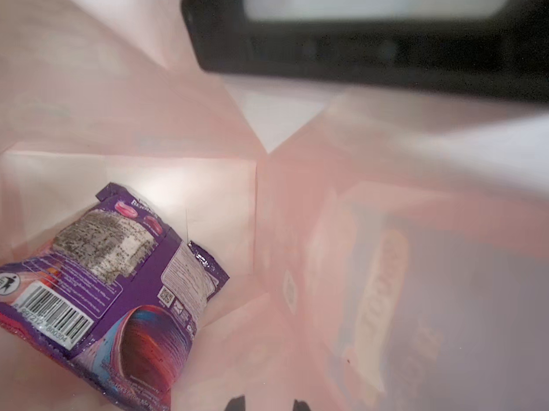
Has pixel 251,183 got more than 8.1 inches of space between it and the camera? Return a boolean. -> True
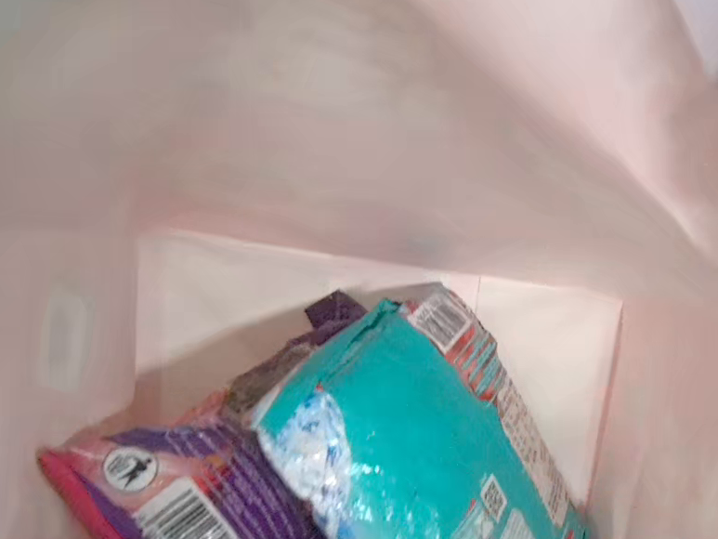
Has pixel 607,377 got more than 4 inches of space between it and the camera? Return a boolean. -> True
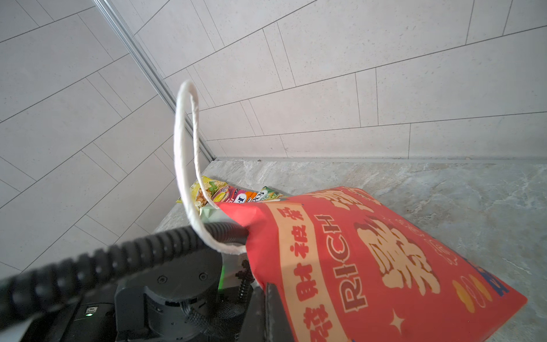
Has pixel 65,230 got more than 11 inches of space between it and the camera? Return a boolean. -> True
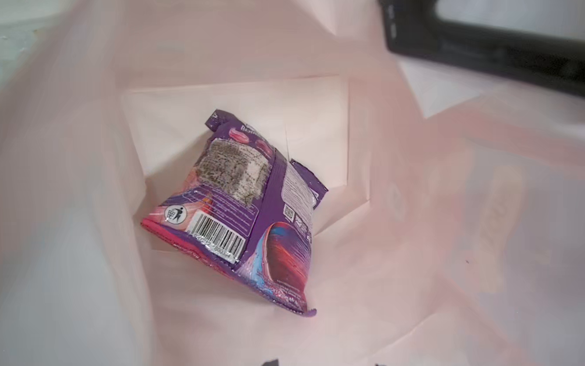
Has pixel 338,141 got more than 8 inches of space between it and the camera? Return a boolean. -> True
